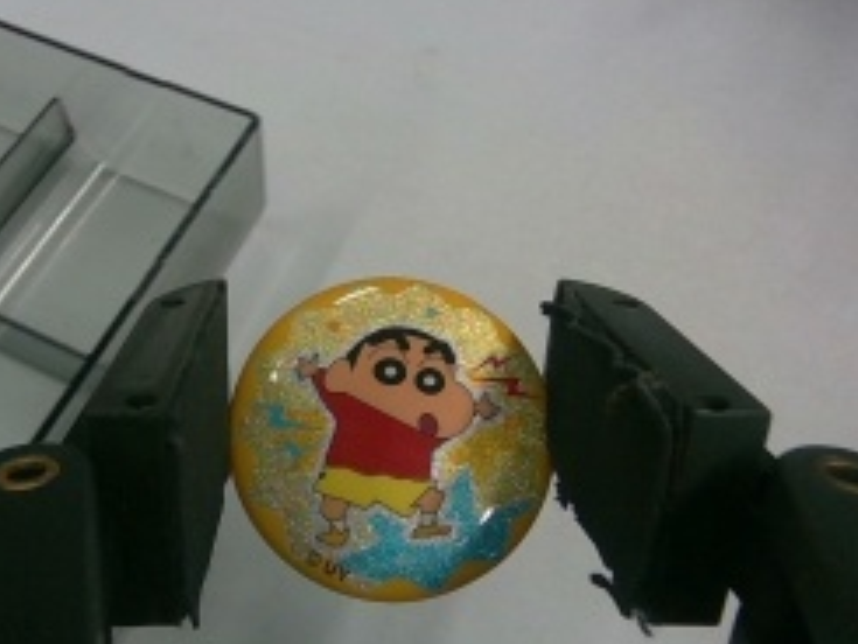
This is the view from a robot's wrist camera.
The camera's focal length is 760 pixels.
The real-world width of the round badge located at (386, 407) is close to 3.7 cm.
